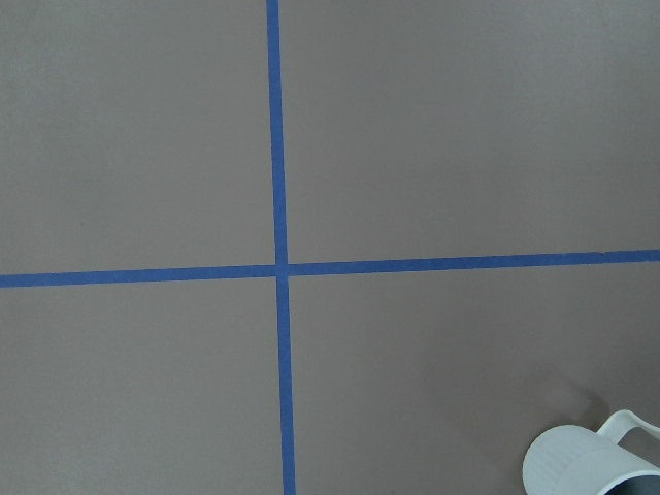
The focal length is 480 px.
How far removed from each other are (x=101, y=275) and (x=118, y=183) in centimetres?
7.6

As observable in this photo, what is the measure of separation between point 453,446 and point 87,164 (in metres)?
0.376

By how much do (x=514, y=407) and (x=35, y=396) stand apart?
38.7 cm

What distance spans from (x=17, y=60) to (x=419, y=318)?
1.280 feet

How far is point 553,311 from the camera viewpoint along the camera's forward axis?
398mm

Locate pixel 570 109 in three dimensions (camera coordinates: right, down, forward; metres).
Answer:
(0.202, -0.118, 0.403)

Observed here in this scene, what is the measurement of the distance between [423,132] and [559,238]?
0.144 metres

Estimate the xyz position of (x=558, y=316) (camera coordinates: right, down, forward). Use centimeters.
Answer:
(18.9, 5.5, 39.8)

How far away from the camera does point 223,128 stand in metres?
0.392

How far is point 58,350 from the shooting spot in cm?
38.3

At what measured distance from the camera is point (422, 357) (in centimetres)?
39.3

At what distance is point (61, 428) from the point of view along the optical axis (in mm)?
382

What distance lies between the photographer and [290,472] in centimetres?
38.7

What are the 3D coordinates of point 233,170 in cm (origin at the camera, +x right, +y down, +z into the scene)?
(-7.9, -6.5, 39.2)

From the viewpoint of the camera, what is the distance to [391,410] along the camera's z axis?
391 mm

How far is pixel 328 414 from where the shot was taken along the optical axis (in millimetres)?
389

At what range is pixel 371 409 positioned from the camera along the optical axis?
1.281 ft

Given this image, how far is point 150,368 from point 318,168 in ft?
0.693
